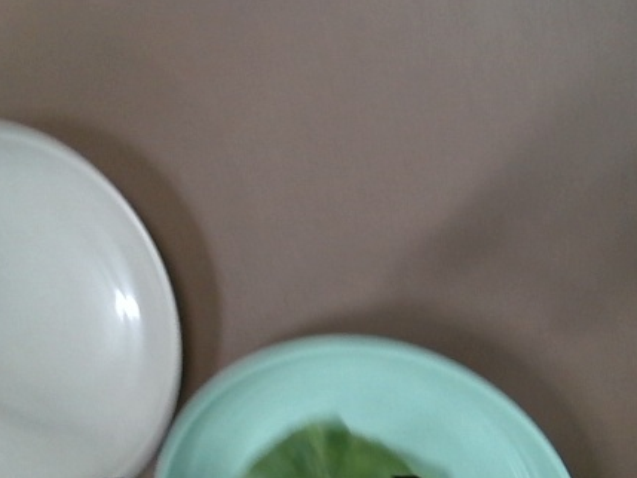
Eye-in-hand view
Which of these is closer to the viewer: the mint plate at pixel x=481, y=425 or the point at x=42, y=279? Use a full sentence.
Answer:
In the comparison between the mint plate at pixel x=481, y=425 and the point at x=42, y=279, the closer to the camera is the mint plate at pixel x=481, y=425.
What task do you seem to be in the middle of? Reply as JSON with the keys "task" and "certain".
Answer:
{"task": "possibly handling a green item on a dish", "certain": false}
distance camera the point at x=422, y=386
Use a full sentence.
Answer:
The depth at the point at x=422, y=386 is 246 mm.
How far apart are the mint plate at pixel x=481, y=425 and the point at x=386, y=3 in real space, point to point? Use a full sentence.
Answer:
The distance separating the mint plate at pixel x=481, y=425 and the point at x=386, y=3 is roughly 181 mm.
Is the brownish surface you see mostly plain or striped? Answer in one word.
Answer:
Plain
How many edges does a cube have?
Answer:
A cube has twelve edges.
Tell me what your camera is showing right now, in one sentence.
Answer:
A blurry view of a brownish surface with part of a white dish on the left and part of a mint-green dish holding something green at the bottom.
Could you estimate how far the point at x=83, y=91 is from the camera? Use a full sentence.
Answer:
The photo places the point at x=83, y=91 at a depth of 277 mm.
